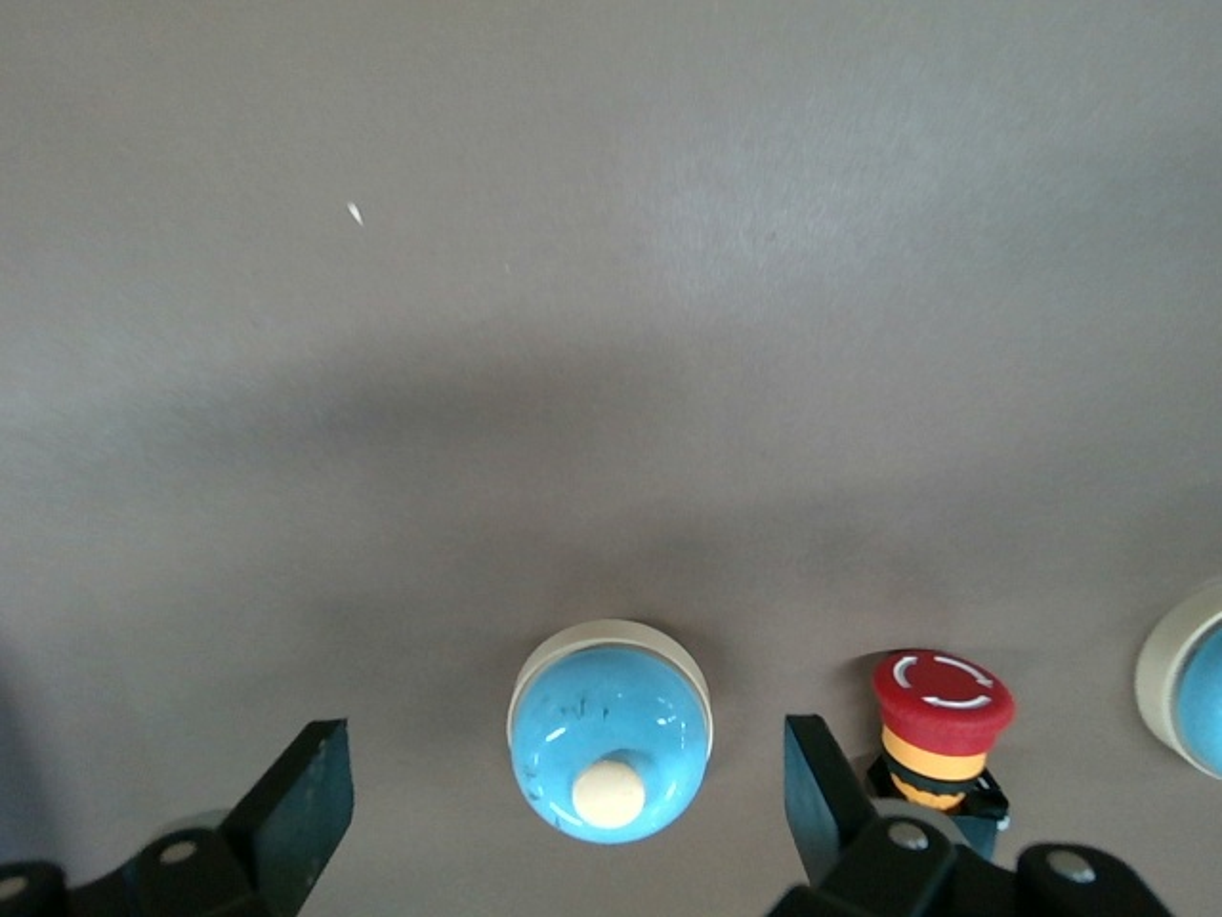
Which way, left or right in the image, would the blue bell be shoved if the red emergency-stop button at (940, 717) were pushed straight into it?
left
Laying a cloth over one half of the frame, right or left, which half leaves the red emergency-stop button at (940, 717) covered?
right
